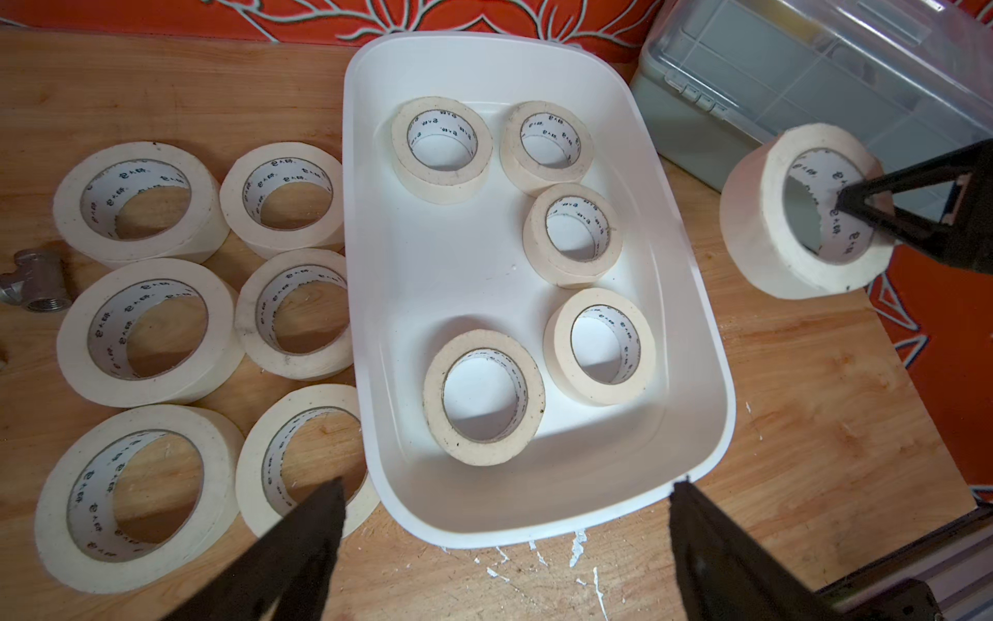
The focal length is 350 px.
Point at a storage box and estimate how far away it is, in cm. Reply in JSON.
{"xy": [457, 269], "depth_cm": 39.4}
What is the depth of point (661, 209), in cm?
39.1
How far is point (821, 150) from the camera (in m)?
0.265
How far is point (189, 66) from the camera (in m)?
0.403
